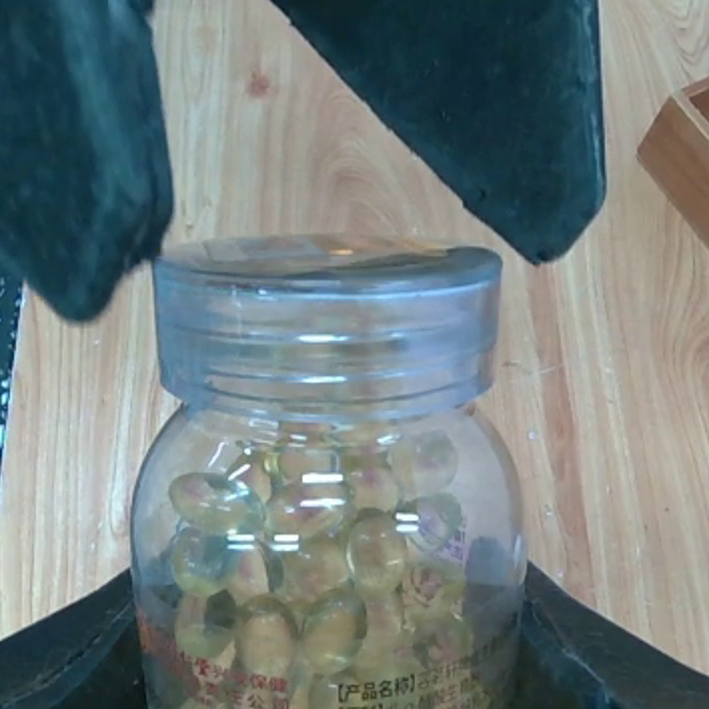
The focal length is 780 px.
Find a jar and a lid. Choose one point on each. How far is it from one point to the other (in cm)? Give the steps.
Jar: pixel (329, 561), depth ≈ 7.8 cm
Lid: pixel (289, 327), depth ≈ 7.4 cm
Difference across the image ≈ 2.3 cm
Depth difference = 7.8 - 7.4 = 0.4 cm
Distance = √(difference across the image² + depth difference²) = √(2.3² + 0.4²) = 2.3 cm
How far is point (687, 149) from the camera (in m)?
0.408
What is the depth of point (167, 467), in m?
0.085
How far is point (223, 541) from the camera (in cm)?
7.9
